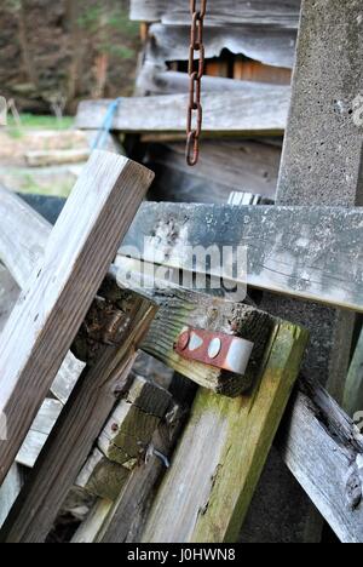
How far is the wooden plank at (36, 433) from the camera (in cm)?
172.2
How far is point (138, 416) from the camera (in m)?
1.48
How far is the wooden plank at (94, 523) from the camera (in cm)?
157.8
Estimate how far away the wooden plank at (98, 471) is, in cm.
150.3
